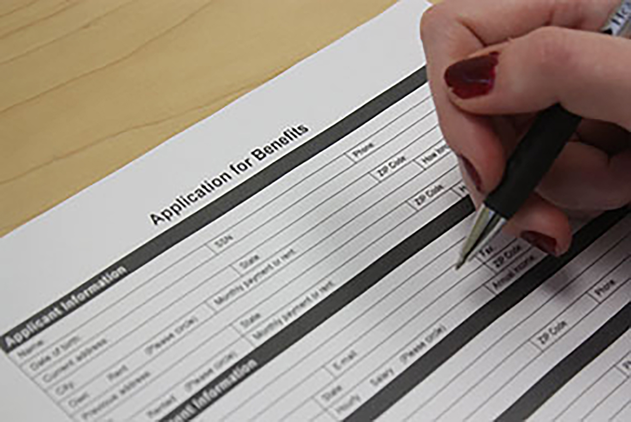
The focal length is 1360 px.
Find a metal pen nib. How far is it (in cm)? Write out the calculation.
Pixel: (480, 234)
Endpoints: (456, 269), (494, 211)
Span in the image = sqrt((494 - 456)**2 + (269 - 211)**2) = 69 px
Physical span ~ 1.8 cm
Depth = focal length * physical span / span in the image = 1360 * 1.8 / 69 = 35.5 cm
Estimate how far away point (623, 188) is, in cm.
37.2
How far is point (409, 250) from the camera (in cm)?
36.9
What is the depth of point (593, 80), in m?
0.34
